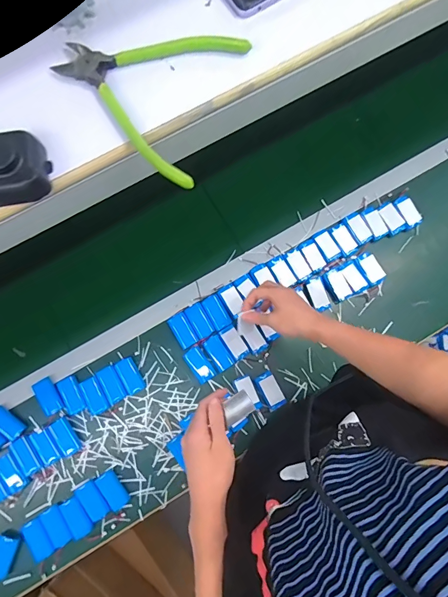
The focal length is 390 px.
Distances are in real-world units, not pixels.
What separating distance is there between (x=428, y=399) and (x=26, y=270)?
76.8 centimetres

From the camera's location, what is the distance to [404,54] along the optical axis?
3.126 feet

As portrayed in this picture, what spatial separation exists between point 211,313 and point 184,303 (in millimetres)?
59

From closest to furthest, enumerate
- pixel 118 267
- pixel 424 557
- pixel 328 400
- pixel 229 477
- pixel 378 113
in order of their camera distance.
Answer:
pixel 424 557
pixel 229 477
pixel 328 400
pixel 118 267
pixel 378 113

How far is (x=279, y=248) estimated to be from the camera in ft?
2.582

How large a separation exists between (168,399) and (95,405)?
137mm

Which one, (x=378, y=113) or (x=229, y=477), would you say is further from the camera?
(x=378, y=113)

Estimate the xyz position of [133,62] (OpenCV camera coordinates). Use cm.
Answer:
(-7.2, -18.7, 30.6)

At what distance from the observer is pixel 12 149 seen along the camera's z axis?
273 mm

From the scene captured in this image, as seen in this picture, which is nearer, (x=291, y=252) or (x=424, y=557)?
(x=424, y=557)

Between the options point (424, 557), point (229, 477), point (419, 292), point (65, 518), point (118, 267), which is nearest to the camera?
point (424, 557)

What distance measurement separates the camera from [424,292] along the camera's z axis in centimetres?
78.9

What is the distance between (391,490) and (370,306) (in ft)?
1.728

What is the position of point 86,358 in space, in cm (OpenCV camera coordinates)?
(-26.5, 11.6, 74.4)

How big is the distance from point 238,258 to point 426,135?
0.716 meters

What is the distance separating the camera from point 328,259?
77.3 cm

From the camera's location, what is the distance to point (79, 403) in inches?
28.41

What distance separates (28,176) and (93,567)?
100.2 centimetres

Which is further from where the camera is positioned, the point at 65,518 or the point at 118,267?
the point at 118,267

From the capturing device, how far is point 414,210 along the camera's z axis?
795 millimetres

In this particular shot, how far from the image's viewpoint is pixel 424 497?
0.260 meters

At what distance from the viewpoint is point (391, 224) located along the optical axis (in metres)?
0.789

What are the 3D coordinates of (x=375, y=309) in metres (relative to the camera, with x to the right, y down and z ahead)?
(0.305, 0.022, 0.776)
